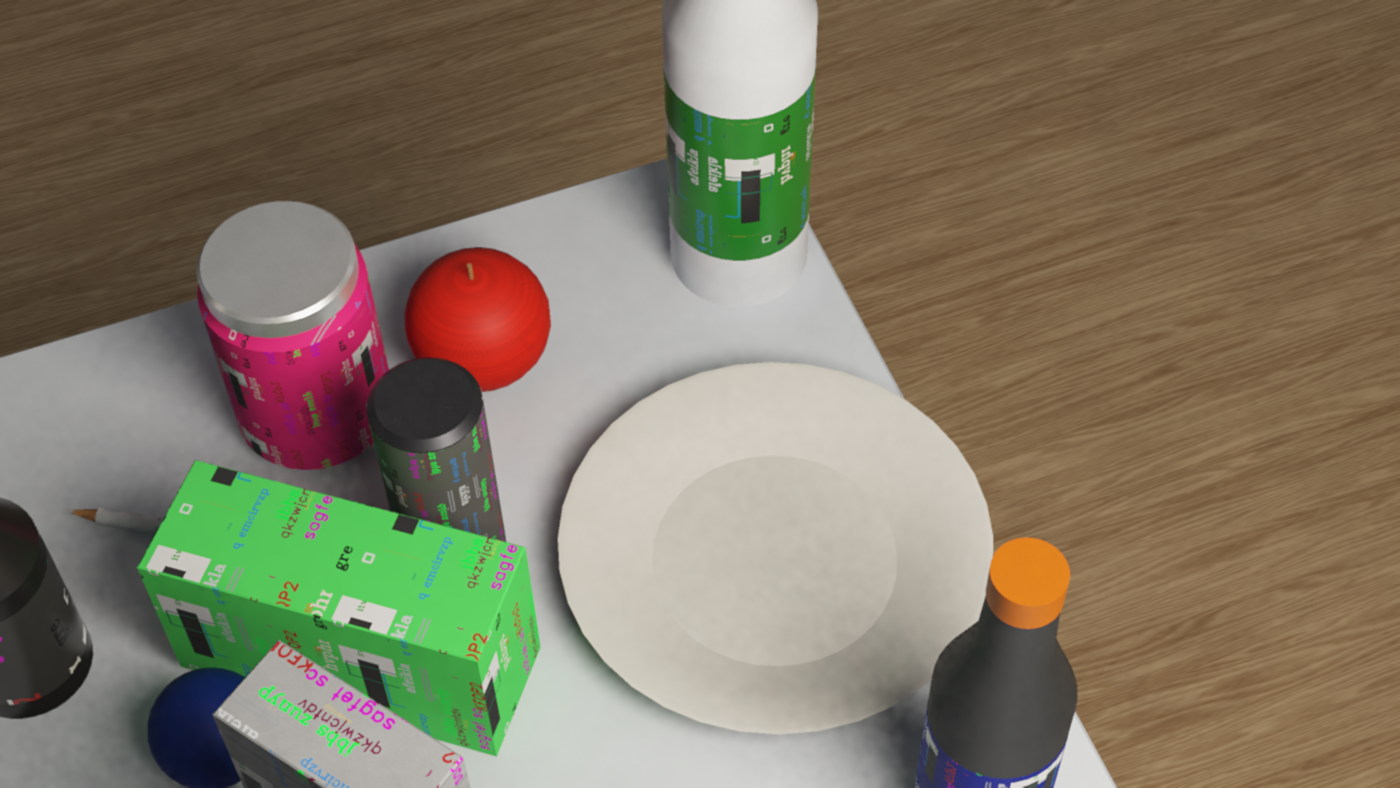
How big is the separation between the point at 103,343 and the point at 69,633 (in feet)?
0.675

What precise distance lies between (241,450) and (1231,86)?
1393mm

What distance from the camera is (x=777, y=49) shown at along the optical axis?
1.023 metres

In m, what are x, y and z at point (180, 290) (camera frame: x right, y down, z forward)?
(-0.503, -0.100, 2.081)

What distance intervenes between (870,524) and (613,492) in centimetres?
13.1

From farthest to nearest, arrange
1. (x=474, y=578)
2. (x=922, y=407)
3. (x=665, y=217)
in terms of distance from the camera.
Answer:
(x=922, y=407)
(x=665, y=217)
(x=474, y=578)

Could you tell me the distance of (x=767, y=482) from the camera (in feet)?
3.621

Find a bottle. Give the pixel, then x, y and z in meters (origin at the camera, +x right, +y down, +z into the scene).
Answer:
(1004, 682), at (0.120, 0.113, 0.846)

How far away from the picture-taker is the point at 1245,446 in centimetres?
196.0

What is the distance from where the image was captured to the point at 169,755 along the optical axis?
976mm

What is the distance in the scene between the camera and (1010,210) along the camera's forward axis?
2126 mm

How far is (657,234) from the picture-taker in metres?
1.206

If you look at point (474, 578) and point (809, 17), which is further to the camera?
point (809, 17)

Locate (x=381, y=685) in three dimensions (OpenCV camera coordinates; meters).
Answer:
(-0.147, 0.135, 0.994)

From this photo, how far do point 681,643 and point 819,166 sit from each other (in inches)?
46.33

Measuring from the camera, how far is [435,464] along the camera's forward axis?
974 millimetres

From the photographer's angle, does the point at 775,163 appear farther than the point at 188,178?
No

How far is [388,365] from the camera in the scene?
115.5 cm

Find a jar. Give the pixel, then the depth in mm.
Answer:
(292, 332), 1022 mm
